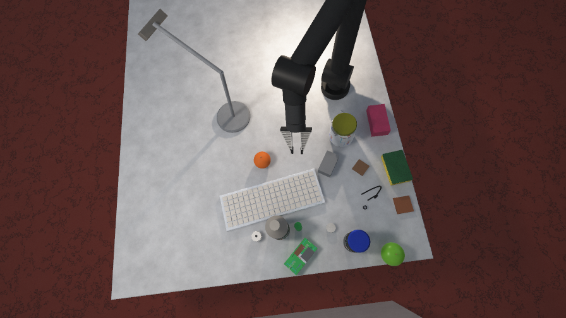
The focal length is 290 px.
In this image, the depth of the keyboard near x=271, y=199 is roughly 101.5 cm.
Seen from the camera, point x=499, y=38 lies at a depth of 197.4 cm.
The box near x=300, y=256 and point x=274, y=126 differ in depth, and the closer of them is the box near x=300, y=256.
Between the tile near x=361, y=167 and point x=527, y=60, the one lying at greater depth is point x=527, y=60.
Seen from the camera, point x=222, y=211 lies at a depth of 101.8 cm.
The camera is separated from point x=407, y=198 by 98.4 cm.
